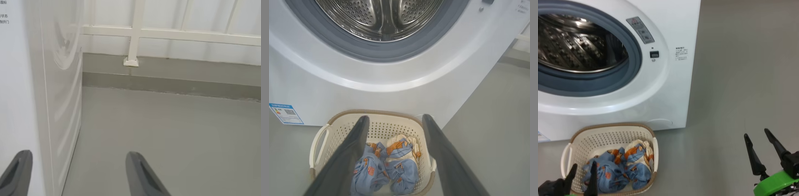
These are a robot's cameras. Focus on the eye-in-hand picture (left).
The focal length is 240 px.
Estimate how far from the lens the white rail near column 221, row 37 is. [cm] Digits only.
109.2

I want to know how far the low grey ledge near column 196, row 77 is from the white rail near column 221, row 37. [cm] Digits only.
18.5

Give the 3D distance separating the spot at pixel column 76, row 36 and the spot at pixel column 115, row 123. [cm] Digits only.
38.2

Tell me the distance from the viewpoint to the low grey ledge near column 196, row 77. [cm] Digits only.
109.2

